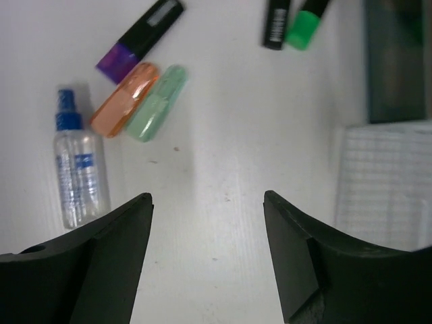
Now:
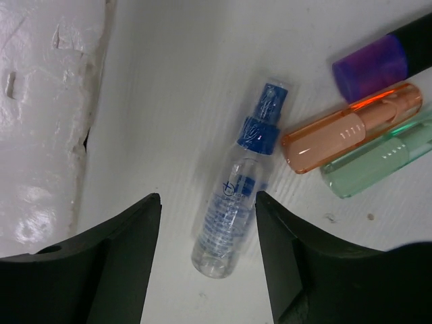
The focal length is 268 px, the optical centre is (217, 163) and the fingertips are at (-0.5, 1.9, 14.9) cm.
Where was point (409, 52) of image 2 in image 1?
[130, 48]
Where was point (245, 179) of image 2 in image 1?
[77, 151]
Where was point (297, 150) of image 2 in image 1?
[100, 122]
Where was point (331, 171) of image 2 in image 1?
[127, 128]
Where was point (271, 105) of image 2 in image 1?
[65, 102]
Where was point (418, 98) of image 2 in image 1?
[152, 69]
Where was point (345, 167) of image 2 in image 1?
[134, 122]
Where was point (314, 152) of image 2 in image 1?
[112, 119]
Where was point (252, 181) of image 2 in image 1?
[83, 152]
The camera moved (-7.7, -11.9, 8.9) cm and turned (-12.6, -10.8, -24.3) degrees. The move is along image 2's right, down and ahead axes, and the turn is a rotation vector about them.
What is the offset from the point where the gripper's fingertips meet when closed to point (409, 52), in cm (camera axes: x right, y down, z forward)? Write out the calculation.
Same point in image 1: (130, 48)
Lens distortion: small
With the camera's turn undone = (130, 48) rotated by (12.6, 10.8, 24.3) degrees = (247, -44)
Parallax in x = 247 − 409 = -162 px
Pixels from centre = 247 − 217 = 30 px
Depth = (focal length × move right − pixels from centre × move ahead) ÷ parallax = (268 × (-7.7) − 30 × 8.9) ÷ (-162) = (-2063.6 − 267) ÷ (-162) = -2330.6 ÷ (-162) = 14.4 cm
Right of the camera ≈ 10.5 cm
Down from the camera ≈ -6.1 cm
From the fingertips = (right, down, depth) − fingertips = (10.5, -6.1, 14.4) − (-0.5, 1.9, 14.9) = (11.0, -8.0, -0.5) cm
Between the fingers? no
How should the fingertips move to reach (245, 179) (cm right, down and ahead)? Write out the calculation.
Same point in image 1: (77, 151)
Lens distortion: small
With the camera's turn undone = (77, 151) rotated by (12.6, 10.8, 24.3) degrees = (158, 49)
Parallax in y = 49 − 179 = -130 px
Pixels from centre = 49 − 163 = -114 px
Depth = (focal length × move down − pixels from centre × move ahead) ÷ parallax = (268 × (-11.9) − (-114) × 8.9) ÷ (-130) = (-3189.2 − (-1014.6)) ÷ (-130) = -2174.6 ÷ (-130) = 16.7 cm
Right of the camera = (x − centre x) × depth ÷ focal length = (245 − 217) × 16.7 ÷ 268 = 1.7 cm
Down from the camera = (y − centre y) × depth ÷ focal length = (179 − 163) × 16.7 ÷ 268 = 1.0 cm
From the fingertips = (right, down, depth) − fingertips = (1.7, 1.0, 16.7) − (-0.5, 1.9, 14.9) = (2.2, -0.9, 1.8) cm
Between the fingers? no
